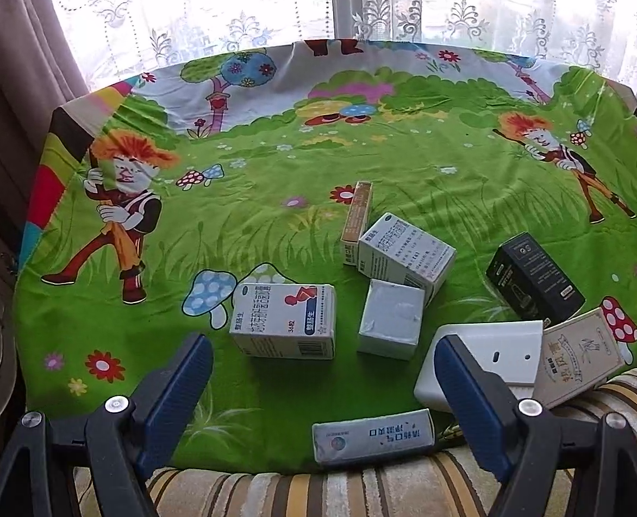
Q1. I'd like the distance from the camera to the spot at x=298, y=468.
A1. It's 7.5 inches away.

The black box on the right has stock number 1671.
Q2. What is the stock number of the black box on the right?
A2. The black box's stock number is 1671.

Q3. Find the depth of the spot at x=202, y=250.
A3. The camera is 12.4 inches from the spot at x=202, y=250.

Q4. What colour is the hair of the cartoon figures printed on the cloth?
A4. The cartoon figures have orange hair.

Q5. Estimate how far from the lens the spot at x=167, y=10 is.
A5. Roughly 18.8 inches from the viewpoint.

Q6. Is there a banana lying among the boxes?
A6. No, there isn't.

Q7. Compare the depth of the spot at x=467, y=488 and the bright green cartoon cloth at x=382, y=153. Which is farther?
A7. My answer is the bright green cartoon cloth at x=382, y=153.

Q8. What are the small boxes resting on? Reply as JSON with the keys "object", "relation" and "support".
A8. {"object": "small boxes", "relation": "on", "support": "cloth with a cartoon print"}

